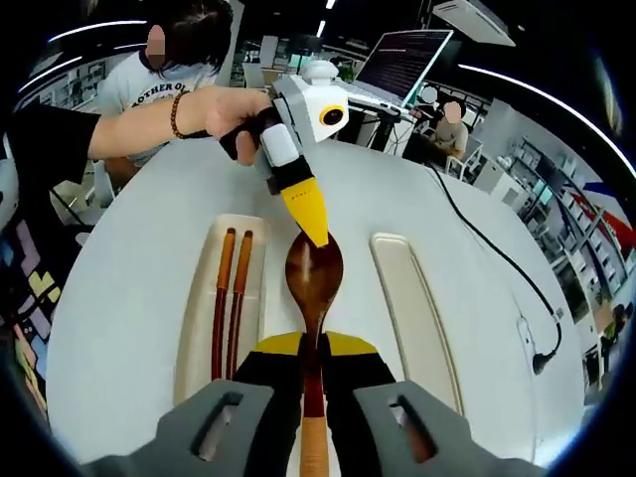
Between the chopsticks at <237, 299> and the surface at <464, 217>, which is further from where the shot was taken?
That's the surface at <464, 217>.
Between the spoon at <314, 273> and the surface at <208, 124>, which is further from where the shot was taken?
That's the surface at <208, 124>.
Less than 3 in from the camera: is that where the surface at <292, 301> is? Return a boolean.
False
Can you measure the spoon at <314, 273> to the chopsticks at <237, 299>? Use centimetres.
About 6.1 cm apart.
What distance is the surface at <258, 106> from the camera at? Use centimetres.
Roughly 16.4 cm from the viewpoint.
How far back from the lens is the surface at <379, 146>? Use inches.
It's 23.1 in away.
